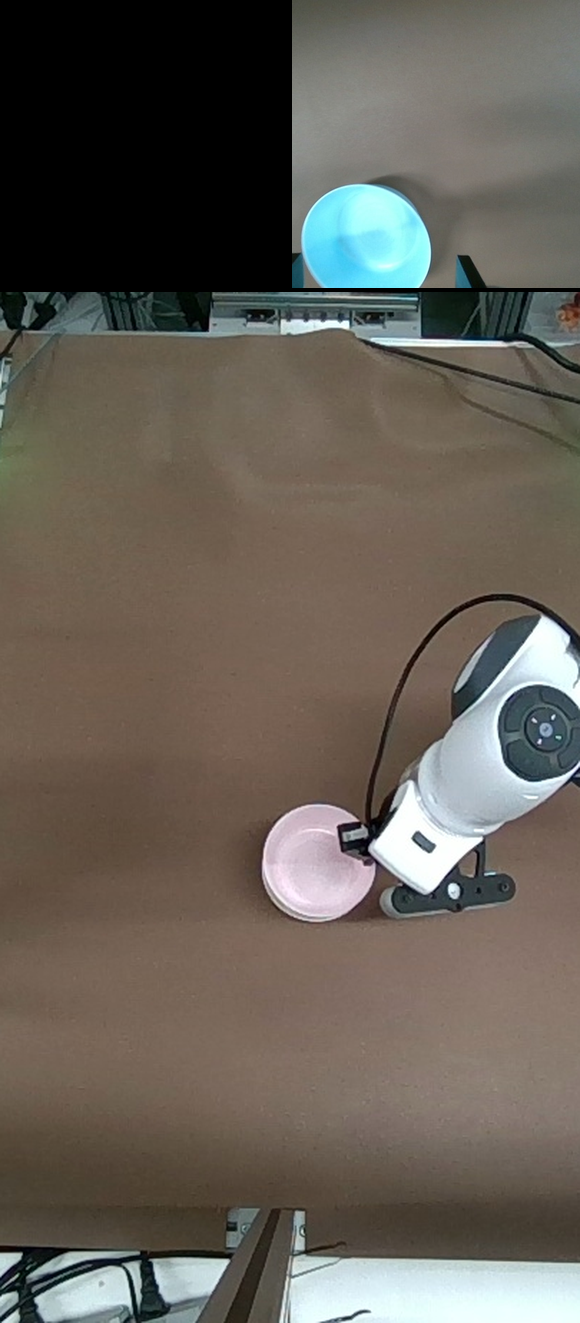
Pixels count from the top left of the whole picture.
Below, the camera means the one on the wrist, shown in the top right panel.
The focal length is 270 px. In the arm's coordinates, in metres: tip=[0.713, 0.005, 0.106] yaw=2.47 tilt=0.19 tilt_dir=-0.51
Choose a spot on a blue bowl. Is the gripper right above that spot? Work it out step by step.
Blue bowl: pixel (367, 245)
Going straight down, the gripper lands at: (406, 210)
Error right in the image ≈ -0.044 m
Error up in the image ≈ -0.044 m
Image right, in the arm's axes = (cos(yaw), sin(yaw)) = (cos(2.47), sin(2.47)) = (-0.783, 0.622)
Image up, in the arm's axes = (-sin(yaw), cos(yaw)) = (-0.622, -0.783)
Move = error right × image right + error up × image up = -0.044 × (-0.783, 0.622) + (-0.044) × (-0.622, -0.783) = (0.062, 0.007) m
Target = tip + move = (0.713, 0.005) + (0.062, 0.007) = (0.775, 0.012) m
Distance to move = √(0.062² + 0.007²) = 0.062 m
Lined up (within 0.02 m)? 0.062 ≥ 0.02, so no
